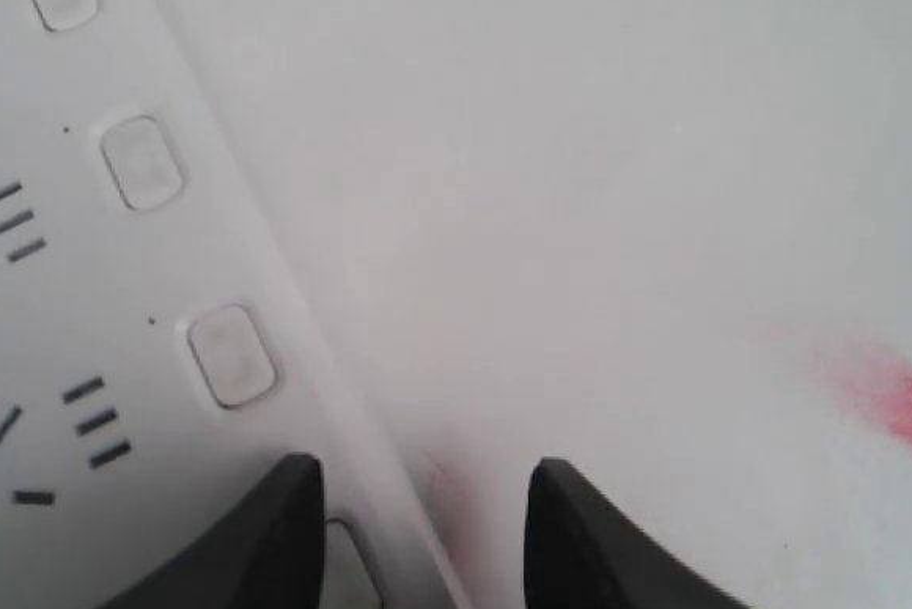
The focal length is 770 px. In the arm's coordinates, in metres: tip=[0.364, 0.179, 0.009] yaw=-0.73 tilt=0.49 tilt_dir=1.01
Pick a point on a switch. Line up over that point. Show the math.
Switch: at (349, 579)
Going straight down, the gripper lands at: (429, 550)
Error right in the image ≈ -0.012 m
Error up in the image ≈ -0.004 m
Image right, in the arm's axes = (cos(yaw), sin(yaw)) = (cos(-0.73), sin(-0.73)) = (0.745, -0.667)
Image up, in the arm's axes = (-sin(yaw), cos(yaw)) = (0.667, 0.745)
Move = error right × image right + error up × image up = -0.012 × (0.745, -0.667) + (-0.004) × (0.667, 0.745) = (-0.012, 0.005) m
New position = tip + move = (0.364, 0.179) + (-0.012, 0.005) = (0.352, 0.184) m
Distance to move = √((-0.012)² + 0.005²) = 0.013 m
Lined up already (within 0.02 m)? 0.013 < 0.02, so yes
